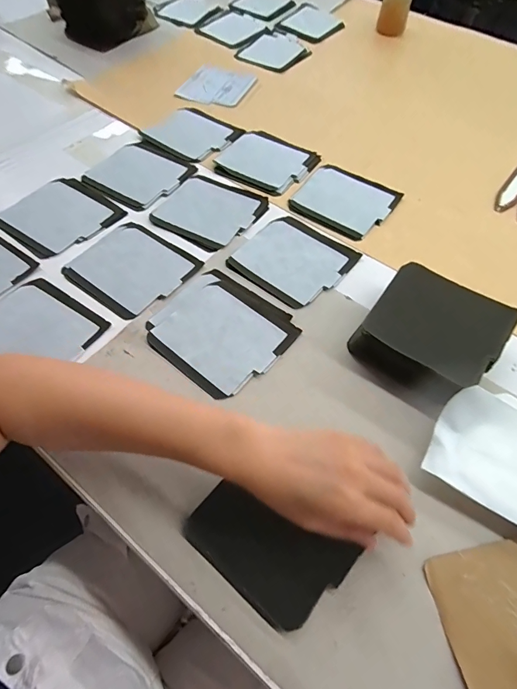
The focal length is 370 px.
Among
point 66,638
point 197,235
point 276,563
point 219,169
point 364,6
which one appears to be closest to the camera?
point 276,563

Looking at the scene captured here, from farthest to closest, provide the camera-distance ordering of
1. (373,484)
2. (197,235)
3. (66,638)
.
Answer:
(197,235), (66,638), (373,484)

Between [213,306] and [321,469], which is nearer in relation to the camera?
[321,469]

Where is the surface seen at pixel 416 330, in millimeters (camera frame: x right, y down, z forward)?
(173, -15, 406)

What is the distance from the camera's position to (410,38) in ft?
2.71

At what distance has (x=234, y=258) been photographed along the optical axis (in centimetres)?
51.4

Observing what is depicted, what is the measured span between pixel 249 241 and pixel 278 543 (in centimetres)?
38.7

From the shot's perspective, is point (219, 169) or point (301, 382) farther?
point (219, 169)

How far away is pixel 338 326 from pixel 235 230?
0.21 meters

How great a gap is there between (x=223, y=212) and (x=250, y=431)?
14.50 inches

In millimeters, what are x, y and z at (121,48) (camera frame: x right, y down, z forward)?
(-295, -637, 796)

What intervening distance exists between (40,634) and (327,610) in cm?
28.9

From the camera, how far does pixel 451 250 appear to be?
54.0 centimetres

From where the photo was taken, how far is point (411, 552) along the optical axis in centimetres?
34.3

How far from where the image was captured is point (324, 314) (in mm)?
471

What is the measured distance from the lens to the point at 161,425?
0.30m

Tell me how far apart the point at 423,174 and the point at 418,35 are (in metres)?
0.47

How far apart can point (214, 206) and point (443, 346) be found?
1.225 ft

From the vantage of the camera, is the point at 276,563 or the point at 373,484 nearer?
the point at 373,484

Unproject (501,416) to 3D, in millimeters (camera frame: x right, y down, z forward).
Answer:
(254, 75, 387)

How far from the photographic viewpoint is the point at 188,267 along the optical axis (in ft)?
1.65

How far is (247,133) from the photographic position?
65.8 centimetres

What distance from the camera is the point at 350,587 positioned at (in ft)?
1.06
